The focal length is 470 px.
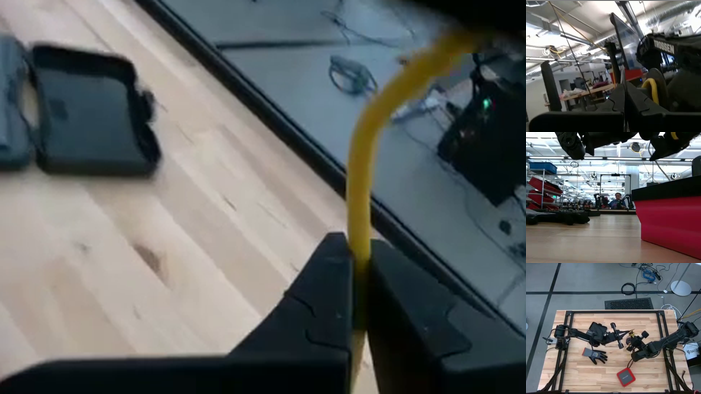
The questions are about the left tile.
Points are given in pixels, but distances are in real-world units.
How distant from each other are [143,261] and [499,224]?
2.259 meters

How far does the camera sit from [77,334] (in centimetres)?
29.0

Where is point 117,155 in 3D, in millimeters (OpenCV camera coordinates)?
(-118, -34, 396)

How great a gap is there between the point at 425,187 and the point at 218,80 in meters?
1.833

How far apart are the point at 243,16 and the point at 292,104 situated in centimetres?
83.8

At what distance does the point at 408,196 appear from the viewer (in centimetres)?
207.2

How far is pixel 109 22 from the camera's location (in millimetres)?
555

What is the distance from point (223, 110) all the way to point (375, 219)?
0.670 ft

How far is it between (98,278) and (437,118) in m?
2.898

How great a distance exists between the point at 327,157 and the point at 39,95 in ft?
0.914

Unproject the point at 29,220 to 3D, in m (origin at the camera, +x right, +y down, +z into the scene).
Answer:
(-0.156, 0.015, 0.332)

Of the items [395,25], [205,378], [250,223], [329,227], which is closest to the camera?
[205,378]

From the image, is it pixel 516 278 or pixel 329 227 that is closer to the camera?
pixel 329 227

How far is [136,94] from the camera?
451 millimetres

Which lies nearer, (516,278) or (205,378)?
(205,378)

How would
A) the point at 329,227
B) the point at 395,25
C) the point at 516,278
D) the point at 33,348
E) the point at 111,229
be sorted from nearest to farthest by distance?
1. the point at 33,348
2. the point at 111,229
3. the point at 329,227
4. the point at 516,278
5. the point at 395,25

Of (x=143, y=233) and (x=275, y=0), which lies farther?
(x=275, y=0)

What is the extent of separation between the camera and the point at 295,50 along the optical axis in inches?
106.91

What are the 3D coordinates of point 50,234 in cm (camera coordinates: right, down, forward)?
(-14.1, 2.5, 33.1)

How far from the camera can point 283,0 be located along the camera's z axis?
3216mm

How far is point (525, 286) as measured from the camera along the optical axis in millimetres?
1908

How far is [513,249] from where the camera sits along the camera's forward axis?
210.0cm

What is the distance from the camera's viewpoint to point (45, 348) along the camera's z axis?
0.278m
